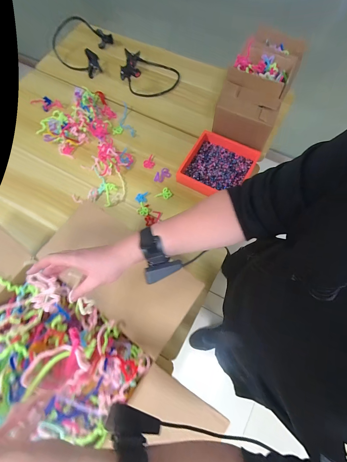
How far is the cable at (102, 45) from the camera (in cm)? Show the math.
Edges: (61, 23), (113, 44)
Actual size ≈ 29.6 cm
Apparent size = √((113 - 61)² + (44 - 23)²) = 56 px
Focal length ≈ 220 px
Distance = focal length × actual size / apparent size = 220 × 29.6 / 56 = 116.3 cm
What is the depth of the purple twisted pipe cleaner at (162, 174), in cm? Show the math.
Edges: (153, 180), (169, 170)
Actual size ≈ 7.5 cm
Apparent size = √((169 - 153)² + (180 - 170)²) = 19 px
Distance = focal length × actual size / apparent size = 220 × 7.5 / 19 = 86.8 cm
